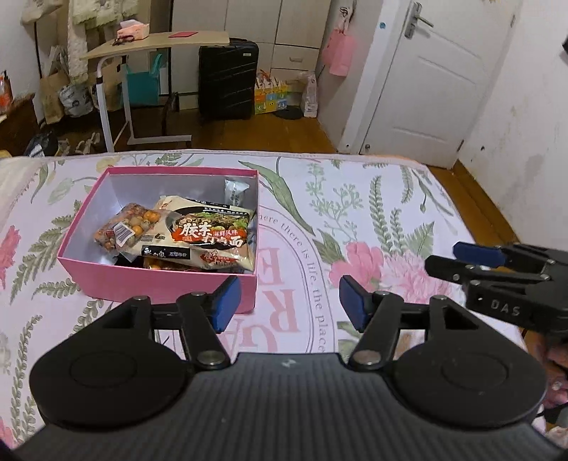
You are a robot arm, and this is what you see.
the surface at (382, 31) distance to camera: 41 in.
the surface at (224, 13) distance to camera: 50 in.
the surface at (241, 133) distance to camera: 62 in.
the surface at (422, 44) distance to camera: 42 in.
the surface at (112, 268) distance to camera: 11 in.
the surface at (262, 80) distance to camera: 66 in.
